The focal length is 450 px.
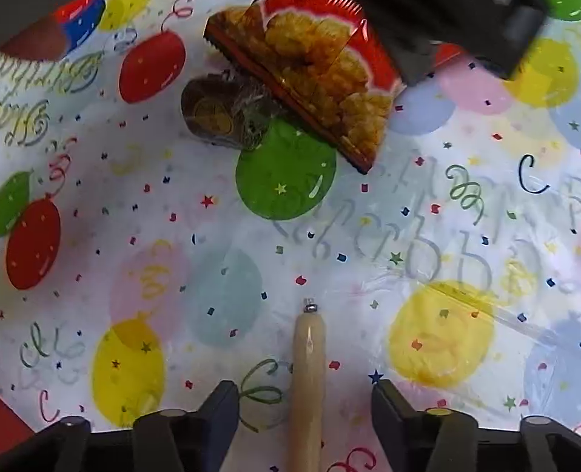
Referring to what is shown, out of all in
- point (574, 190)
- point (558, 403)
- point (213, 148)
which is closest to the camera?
point (558, 403)

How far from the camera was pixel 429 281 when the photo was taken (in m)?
0.178

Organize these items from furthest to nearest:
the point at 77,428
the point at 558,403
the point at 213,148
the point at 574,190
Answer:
1. the point at 213,148
2. the point at 574,190
3. the point at 558,403
4. the point at 77,428

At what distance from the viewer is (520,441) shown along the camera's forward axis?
0.252 ft

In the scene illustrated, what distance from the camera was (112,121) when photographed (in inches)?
9.02

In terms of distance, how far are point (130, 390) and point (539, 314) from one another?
0.596 ft

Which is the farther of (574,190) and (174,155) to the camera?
(174,155)

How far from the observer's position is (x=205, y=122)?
190 mm

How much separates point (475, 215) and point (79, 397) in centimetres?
20.1

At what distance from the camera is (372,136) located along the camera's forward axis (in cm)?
17.8

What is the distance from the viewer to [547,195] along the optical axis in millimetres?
176

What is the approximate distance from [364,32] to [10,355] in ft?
0.765

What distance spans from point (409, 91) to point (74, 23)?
22.7 cm

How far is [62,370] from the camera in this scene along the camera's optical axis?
0.199 metres

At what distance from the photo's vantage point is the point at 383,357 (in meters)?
0.173

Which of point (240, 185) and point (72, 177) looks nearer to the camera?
point (240, 185)

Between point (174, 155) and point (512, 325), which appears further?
point (174, 155)

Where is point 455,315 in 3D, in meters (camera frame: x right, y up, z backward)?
(0.066, -0.031, -0.172)

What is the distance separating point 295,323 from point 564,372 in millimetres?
115

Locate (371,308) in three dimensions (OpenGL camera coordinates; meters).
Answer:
(0.033, -0.029, -0.179)

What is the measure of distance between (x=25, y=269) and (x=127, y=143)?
8.8cm

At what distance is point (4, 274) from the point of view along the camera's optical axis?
220 mm

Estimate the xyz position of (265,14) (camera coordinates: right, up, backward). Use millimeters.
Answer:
(-10, 91, -171)
